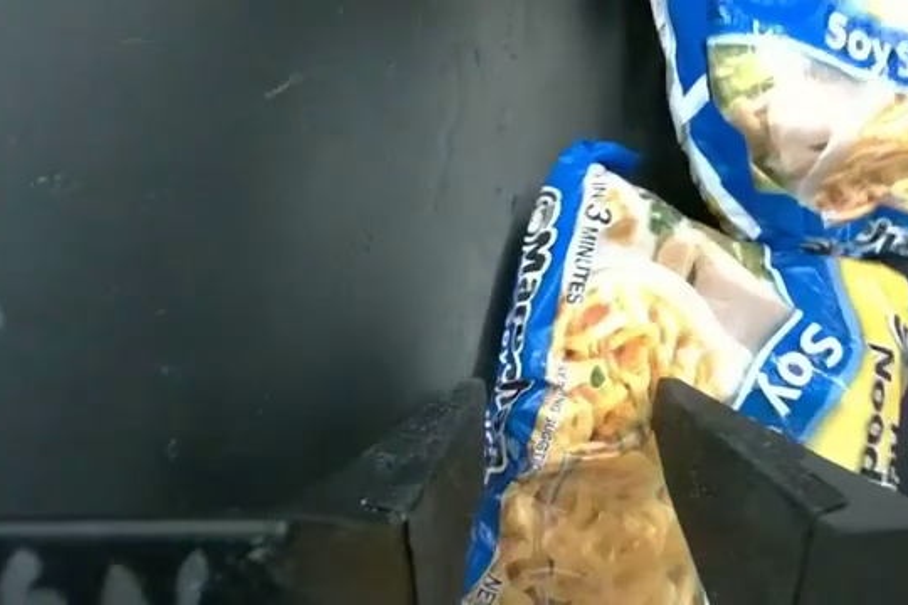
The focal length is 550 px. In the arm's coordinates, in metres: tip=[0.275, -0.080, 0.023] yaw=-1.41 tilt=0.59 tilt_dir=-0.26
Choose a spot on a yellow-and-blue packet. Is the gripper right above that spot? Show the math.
Yellow-and-blue packet: at (559, 363)
Going straight down, the gripper lands at: (573, 402)
Offset right in the picture ~ -0.003 m
Offset up in the picture ~ 0.008 m
Picture right, in the arm's axes = (cos(yaw), sin(yaw)) = (cos(-1.41), sin(-1.41)) = (0.160, -0.987)
Picture up, in the arm's axes = (-sin(yaw), cos(yaw)) = (0.987, 0.160)
Move = offset right * picture right + offset up * picture up = -0.003 * (0.160, -0.987) + 0.008 * (0.987, 0.160) = (0.007, 0.004) m
Target = tip + move = (0.275, -0.080) + (0.007, 0.004) = (0.282, -0.076) m
Distance to move = sqrt(0.007**2 + 0.004**2) = 0.008 m
Lined up (within 0.02 m)? 0.008 < 0.02, so yes
